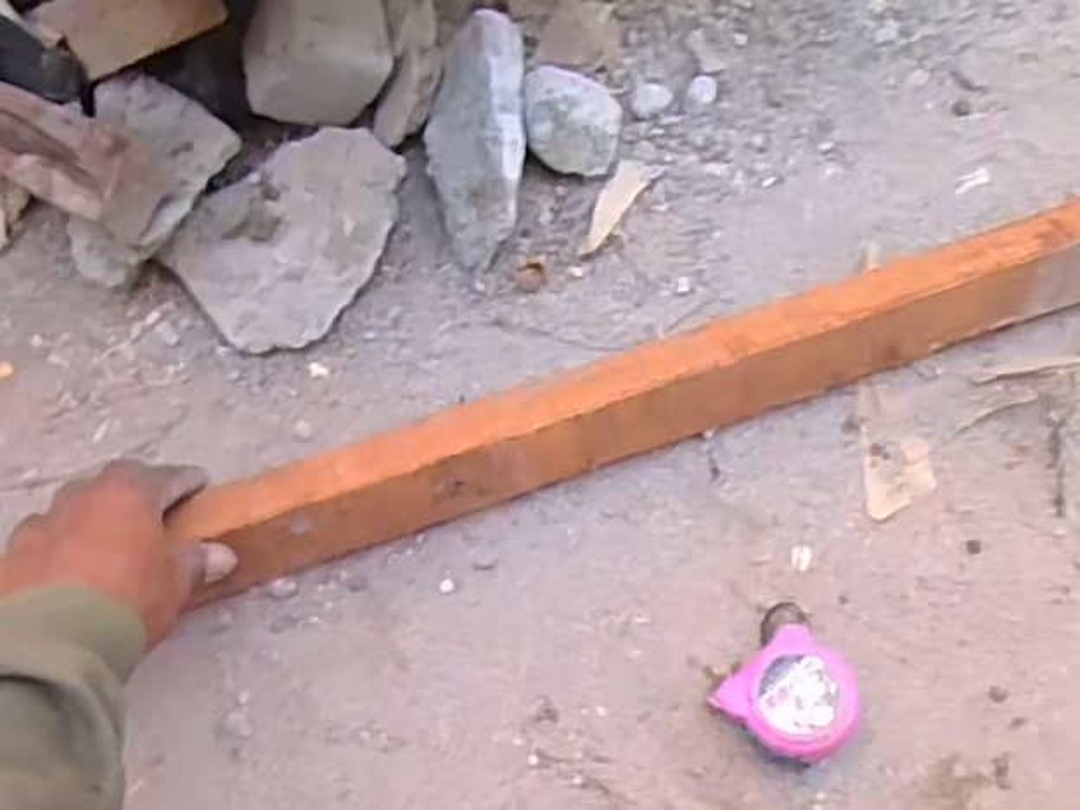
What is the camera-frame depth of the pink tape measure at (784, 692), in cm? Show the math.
Edges: (753, 653), (852, 730)
Real size across the view ~ 7.1 cm
Apparent size = sqrt((852 - 753)**2 + (730 - 653)**2) = 125 px
Focal length ~ 1010 px
Depth = focal length * real size / apparent size = 1010 * 7.1 / 125 = 57.4 cm
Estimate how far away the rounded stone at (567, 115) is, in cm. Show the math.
Edges: (571, 70), (571, 175)
Real size across the view ~ 7.3 cm
Apparent size = 175 - 70 = 105 px
Depth = focal length * real size / apparent size = 1010 * 7.3 / 105 = 70.2 cm
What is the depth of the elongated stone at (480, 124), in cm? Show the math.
Edges: (479, 9), (477, 273)
Real size across the view ~ 17.6 cm
Apparent size = sqrt((479 - 477)**2 + (273 - 9)**2) = 264 px
Depth = focal length * real size / apparent size = 1010 * 17.6 / 264 = 67.3 cm
